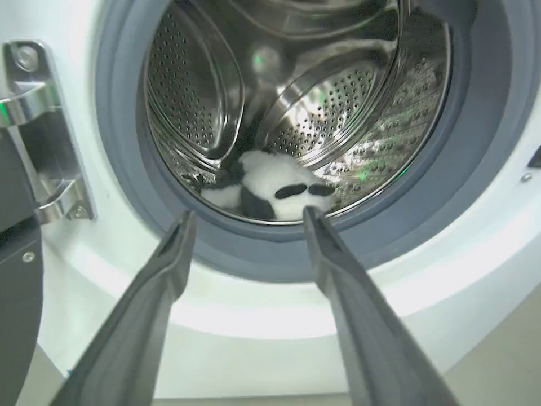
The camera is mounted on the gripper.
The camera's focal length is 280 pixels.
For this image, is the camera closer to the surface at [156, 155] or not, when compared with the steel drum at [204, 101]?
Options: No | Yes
Yes
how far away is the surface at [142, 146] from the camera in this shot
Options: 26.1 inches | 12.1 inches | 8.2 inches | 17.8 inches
8.2 inches
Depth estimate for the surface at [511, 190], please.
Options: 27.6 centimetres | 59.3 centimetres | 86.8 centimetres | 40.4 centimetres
27.6 centimetres
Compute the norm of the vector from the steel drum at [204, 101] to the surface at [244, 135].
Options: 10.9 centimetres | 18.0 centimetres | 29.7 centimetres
10.9 centimetres
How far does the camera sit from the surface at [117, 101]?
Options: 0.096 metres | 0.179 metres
0.179 metres
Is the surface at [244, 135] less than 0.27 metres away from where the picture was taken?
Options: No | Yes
No
